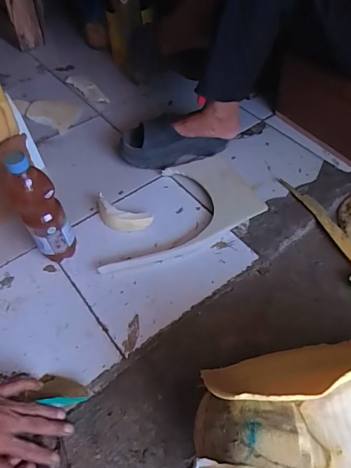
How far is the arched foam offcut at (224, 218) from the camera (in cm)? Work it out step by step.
Edge pixels: (97, 270), (244, 179)
True size: about 35.0 cm
Apparent size = sqrt((244 - 97)^2 + (270 - 179)^2) = 173 px
Focal length: about 390 px
Distance from the camera = focal length * true size / apparent size = 390 * 35.0 / 173 = 78.9 cm
